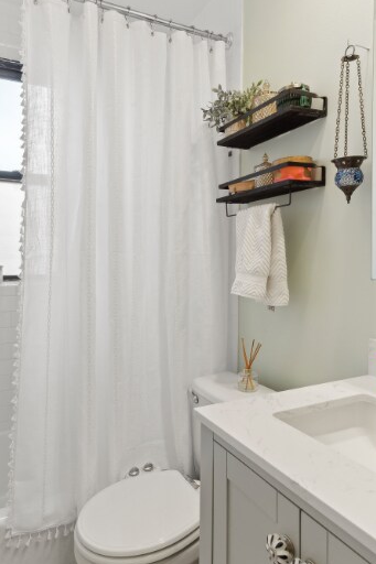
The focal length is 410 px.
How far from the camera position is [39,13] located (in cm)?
150

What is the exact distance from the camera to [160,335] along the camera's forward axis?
5.70 ft

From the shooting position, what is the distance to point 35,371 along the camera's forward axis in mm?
1499

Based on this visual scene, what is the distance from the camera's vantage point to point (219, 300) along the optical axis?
181 cm

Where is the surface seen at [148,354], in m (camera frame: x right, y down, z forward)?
(-0.17, 0.30, 1.71)

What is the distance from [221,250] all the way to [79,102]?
2.72 feet

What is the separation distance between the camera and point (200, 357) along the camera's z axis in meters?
1.77

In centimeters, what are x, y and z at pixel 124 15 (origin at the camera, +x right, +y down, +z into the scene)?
(-27, -111, 169)

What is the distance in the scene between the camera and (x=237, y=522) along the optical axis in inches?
32.2

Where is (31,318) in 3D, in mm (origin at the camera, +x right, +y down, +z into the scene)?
(-566, 133, 1485)

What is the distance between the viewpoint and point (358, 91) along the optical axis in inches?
46.2

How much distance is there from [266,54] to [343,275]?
3.13ft

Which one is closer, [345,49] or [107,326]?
[345,49]

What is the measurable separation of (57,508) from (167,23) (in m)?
1.97

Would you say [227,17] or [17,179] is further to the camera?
[17,179]

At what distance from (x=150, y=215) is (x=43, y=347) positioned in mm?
664

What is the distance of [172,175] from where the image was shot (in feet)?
5.59

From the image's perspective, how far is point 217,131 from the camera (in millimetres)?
1714

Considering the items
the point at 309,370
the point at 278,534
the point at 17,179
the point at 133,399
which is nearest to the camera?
the point at 278,534

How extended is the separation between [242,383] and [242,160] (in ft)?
3.13

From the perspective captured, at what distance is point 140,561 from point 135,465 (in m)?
0.54

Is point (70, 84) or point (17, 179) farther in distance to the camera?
point (17, 179)

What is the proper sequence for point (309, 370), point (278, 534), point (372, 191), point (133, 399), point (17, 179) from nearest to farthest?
1. point (278, 534)
2. point (372, 191)
3. point (309, 370)
4. point (133, 399)
5. point (17, 179)
